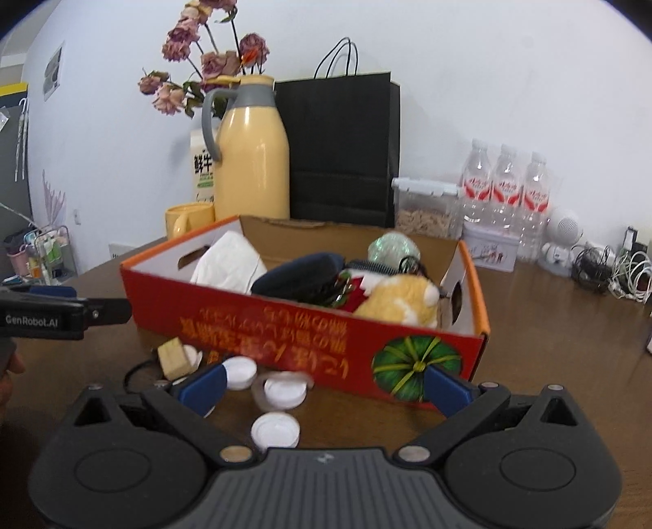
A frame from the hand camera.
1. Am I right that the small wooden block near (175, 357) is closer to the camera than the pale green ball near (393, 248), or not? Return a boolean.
True
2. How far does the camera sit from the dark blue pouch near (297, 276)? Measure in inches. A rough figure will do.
Roughly 9 in.
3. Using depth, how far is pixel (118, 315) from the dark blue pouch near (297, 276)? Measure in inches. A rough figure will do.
Roughly 5 in.
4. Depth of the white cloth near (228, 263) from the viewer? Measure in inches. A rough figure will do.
Roughly 12 in.
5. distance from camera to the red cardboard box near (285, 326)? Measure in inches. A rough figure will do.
Roughly 8 in.
